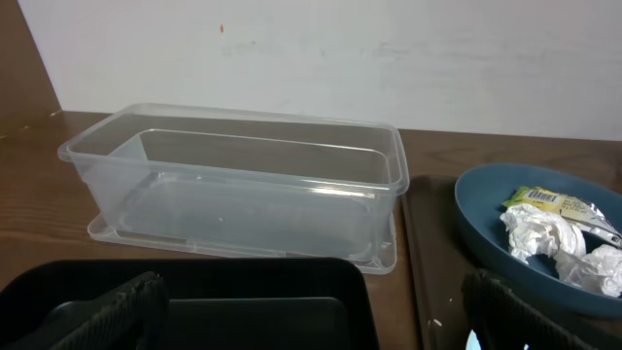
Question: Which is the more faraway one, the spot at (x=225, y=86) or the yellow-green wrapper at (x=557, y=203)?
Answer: The spot at (x=225, y=86)

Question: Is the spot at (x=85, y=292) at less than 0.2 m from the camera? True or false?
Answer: False

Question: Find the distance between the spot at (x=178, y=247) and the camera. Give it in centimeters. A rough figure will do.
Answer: 32 cm

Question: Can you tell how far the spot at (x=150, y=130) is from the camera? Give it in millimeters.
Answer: 381 mm

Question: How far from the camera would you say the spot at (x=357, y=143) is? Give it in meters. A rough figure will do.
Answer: 0.36 m

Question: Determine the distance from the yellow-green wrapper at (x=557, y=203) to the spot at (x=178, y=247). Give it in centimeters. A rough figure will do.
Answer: 40 cm

